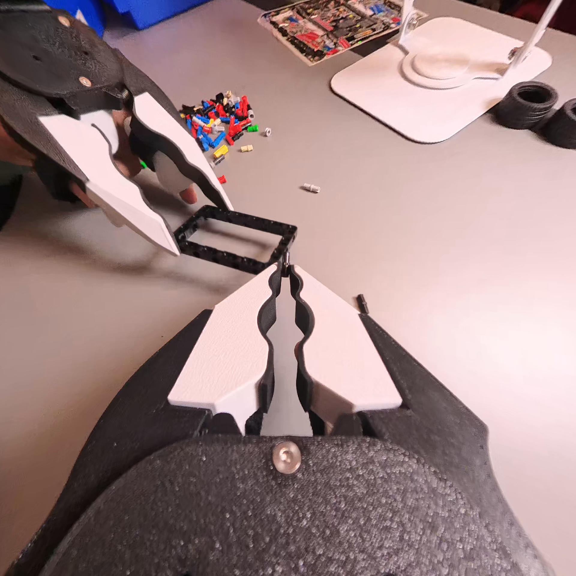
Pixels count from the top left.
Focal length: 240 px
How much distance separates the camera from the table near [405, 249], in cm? The distance between the lens and the table near [405, 249] is 20.6 cm.
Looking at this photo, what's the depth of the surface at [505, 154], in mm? The surface at [505, 154] is at a depth of 239 mm.
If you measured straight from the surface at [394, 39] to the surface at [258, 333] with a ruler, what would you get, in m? Going straight from the surface at [394, 39] to the surface at [258, 333] covers 0.468 m.
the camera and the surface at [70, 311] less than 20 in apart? yes
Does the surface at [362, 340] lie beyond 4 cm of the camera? yes
